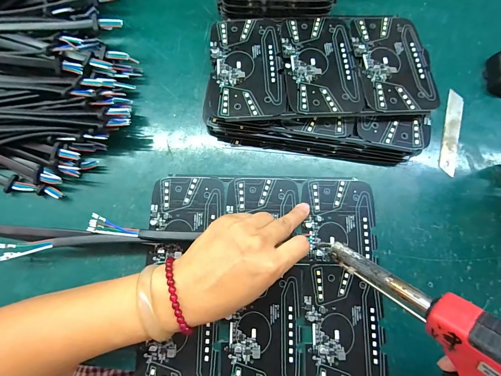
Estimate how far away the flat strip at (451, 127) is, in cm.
31.0
